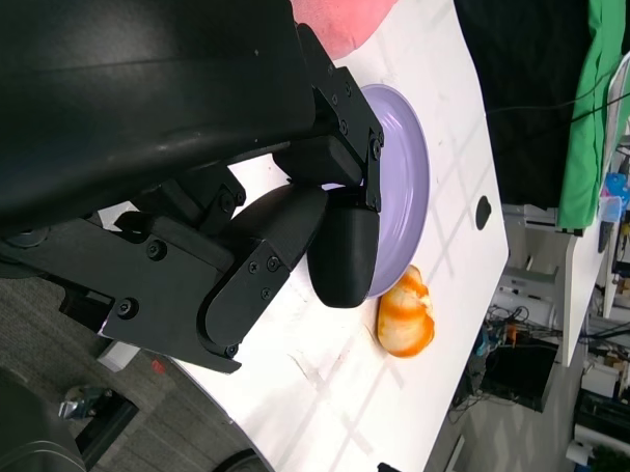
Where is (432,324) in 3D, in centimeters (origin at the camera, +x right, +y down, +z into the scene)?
(14.0, 10.6, 48.9)

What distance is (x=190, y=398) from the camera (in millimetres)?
1176

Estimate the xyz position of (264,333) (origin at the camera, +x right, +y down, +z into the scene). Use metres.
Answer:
(-0.042, 0.082, 0.345)

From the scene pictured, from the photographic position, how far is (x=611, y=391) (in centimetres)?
558.1

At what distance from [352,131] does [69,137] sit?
94mm

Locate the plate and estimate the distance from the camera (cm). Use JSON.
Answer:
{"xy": [405, 188], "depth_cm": 47.5}

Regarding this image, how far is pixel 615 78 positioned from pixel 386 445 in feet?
3.087

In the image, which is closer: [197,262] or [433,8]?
[197,262]

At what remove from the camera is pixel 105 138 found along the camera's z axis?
0.201ft

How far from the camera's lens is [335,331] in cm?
42.3

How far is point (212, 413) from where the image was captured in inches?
48.92

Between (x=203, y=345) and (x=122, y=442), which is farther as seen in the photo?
(x=122, y=442)

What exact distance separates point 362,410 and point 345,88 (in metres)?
0.437

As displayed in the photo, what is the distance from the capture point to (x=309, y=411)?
406 mm

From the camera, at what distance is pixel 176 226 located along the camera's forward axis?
8.9 cm

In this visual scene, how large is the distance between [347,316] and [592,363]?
7.018m

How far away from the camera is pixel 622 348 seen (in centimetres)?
240.2

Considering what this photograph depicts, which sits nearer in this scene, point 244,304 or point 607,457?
point 244,304

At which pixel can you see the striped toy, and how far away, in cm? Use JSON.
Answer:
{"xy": [405, 316], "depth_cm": 46.0}
